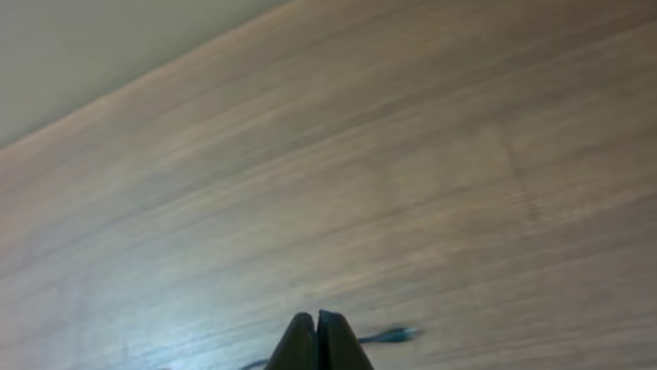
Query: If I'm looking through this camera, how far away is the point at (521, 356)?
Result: I'd say 29.6 centimeters.
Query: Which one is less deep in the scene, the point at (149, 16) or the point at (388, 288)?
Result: The point at (388, 288) is nearer.
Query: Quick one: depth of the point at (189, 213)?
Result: Roughly 46.8 centimeters from the viewpoint.
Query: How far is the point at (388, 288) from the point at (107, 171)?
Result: I'd say 39.3 centimeters.
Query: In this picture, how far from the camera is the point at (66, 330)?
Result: About 46.2 centimeters from the camera.
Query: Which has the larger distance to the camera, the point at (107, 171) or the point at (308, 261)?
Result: It's the point at (107, 171).
